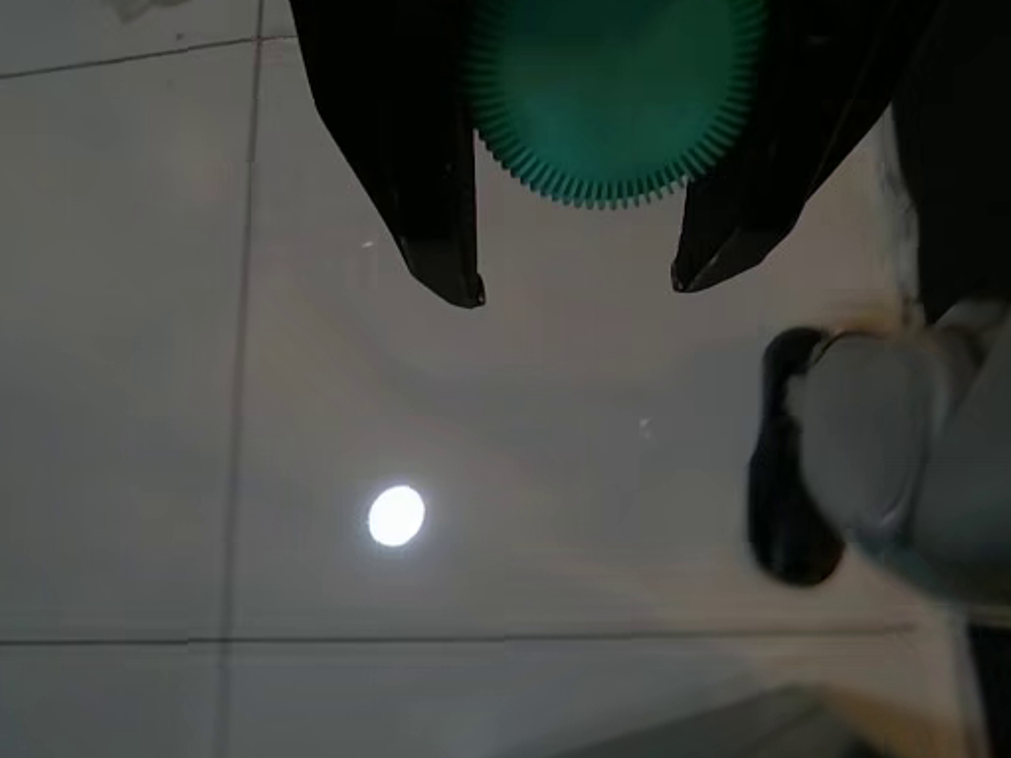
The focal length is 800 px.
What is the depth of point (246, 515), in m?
0.60
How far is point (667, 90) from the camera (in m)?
0.08
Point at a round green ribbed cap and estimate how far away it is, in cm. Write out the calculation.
Pixel: (616, 18)
Edges: (465, 57), (756, 57)
Size in pixels = 756 − 465 = 291 px
Actual size ≈ 2.7 cm
Depth = focal length × actual size ÷ size in pixels = 800 × 2.7 ÷ 291 = 7.4 cm
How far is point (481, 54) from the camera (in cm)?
7.5
